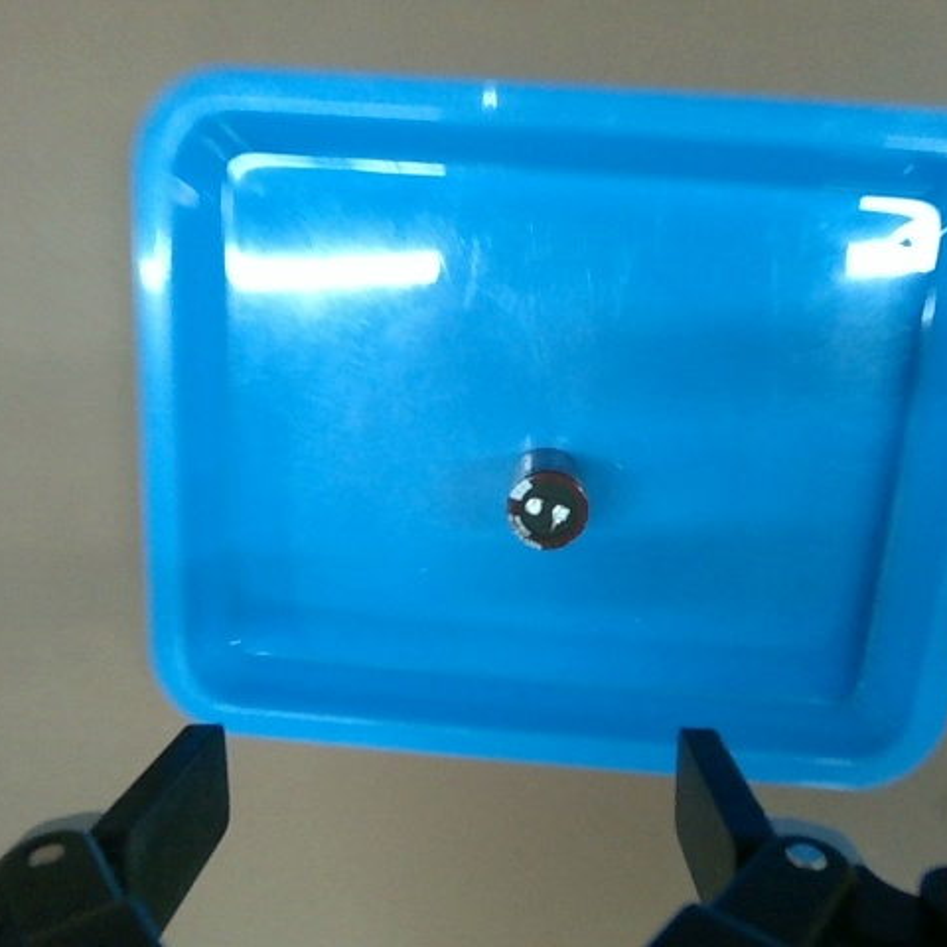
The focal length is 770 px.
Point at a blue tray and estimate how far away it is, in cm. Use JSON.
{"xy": [758, 310], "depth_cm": 30.8}
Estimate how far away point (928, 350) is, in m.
0.307
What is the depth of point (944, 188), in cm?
28.3
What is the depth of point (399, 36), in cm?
28.8
